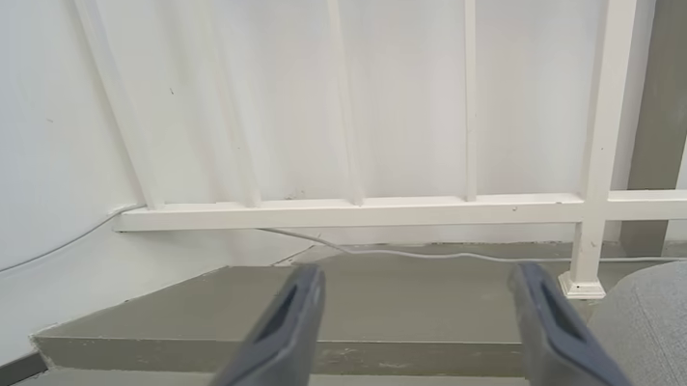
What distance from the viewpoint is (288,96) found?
41.86 inches

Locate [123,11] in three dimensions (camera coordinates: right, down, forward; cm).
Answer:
(-36.6, -30.4, 87.4)

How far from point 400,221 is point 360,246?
294mm

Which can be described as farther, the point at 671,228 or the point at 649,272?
the point at 671,228

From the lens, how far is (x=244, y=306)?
0.93 metres

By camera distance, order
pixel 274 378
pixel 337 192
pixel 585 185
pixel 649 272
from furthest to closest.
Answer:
pixel 337 192
pixel 585 185
pixel 649 272
pixel 274 378

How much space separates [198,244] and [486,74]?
0.70 metres

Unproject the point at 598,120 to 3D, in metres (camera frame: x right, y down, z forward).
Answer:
(0.394, -0.113, 0.698)

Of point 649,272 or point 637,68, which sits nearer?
point 649,272

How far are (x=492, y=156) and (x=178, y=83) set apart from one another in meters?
0.64

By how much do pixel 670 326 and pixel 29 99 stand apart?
0.95 m

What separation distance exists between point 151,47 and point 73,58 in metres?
0.12

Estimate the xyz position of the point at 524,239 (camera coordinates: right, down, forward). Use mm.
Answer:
(413, 106, 1029)

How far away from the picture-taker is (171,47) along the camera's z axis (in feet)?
3.05

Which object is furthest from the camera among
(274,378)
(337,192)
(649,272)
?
(337,192)

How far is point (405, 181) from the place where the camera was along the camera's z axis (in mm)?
1080

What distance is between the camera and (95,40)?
2.762 ft

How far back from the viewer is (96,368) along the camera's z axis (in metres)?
0.92

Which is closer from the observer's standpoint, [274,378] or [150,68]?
[274,378]

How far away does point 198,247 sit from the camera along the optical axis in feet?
3.45

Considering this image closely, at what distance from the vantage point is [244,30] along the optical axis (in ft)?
3.24

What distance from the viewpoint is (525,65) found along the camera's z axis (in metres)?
0.93

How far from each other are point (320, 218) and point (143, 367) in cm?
43.7
